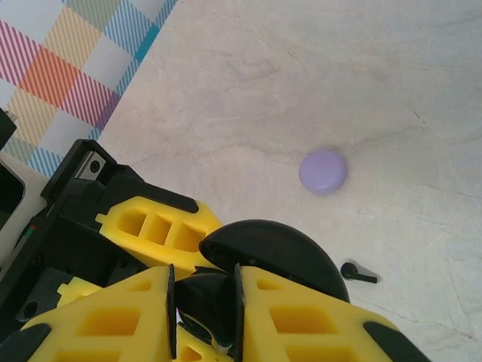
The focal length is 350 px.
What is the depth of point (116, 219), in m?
0.133
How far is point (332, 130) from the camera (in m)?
0.402
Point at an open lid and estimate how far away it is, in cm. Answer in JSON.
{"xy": [273, 251], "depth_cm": 10.0}
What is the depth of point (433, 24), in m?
0.376
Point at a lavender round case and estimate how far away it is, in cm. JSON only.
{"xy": [323, 171], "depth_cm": 37.0}
